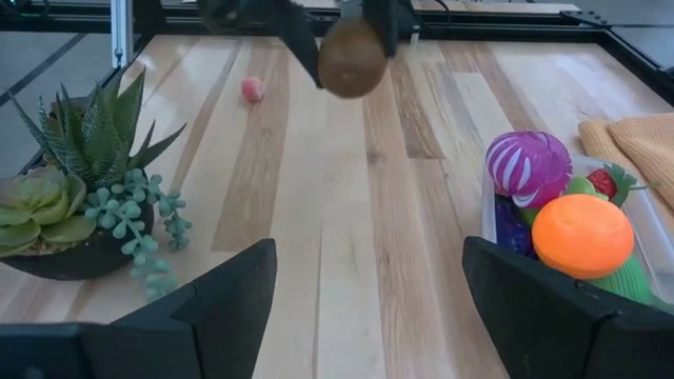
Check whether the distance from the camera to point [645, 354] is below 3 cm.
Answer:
No.
